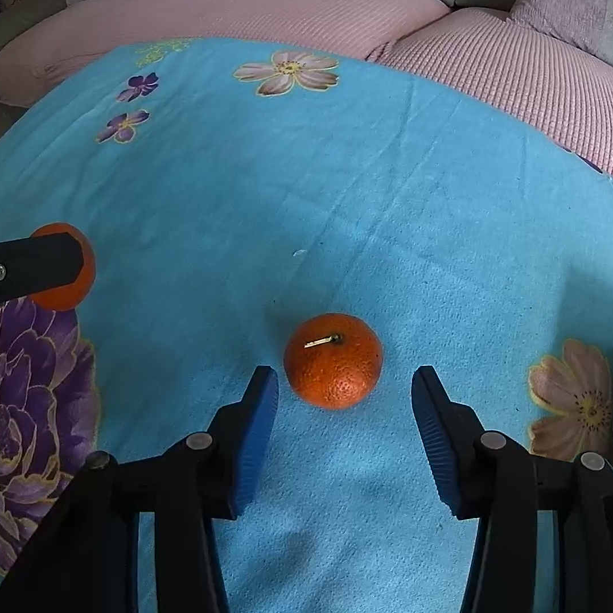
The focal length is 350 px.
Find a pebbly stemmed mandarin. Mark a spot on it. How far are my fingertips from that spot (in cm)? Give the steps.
Where the fingertips would meet: at (344, 381), depth ~ 12.9 cm
Pebbly stemmed mandarin: at (333, 360), depth ~ 11.3 cm
Forward = object depth - fingertip depth = 11.3 - 12.9 = -1.6 cm
Right of the fingertips ~ -0.4 cm
Down from the fingertips ~ -1.2 cm
Straight-line distance = sqrt(forward**2 + right**2 + down**2) = sqrt((-1.6)**2 + (-0.4)**2 + (-1.2)**2) = 2.0 cm
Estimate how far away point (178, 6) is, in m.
0.39
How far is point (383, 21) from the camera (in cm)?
40.4
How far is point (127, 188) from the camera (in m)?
0.18
